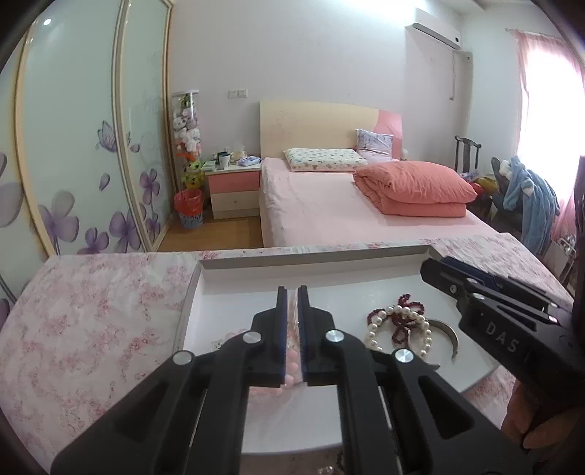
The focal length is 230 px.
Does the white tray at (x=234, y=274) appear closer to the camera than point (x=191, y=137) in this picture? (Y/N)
Y

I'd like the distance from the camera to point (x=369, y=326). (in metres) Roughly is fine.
Roughly 0.20 metres

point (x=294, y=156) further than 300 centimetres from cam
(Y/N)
N

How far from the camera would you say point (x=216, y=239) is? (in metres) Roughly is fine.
Roughly 1.69 metres

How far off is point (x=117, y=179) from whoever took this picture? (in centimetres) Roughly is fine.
Roughly 102 centimetres

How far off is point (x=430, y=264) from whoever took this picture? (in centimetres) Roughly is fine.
Roughly 14 centimetres

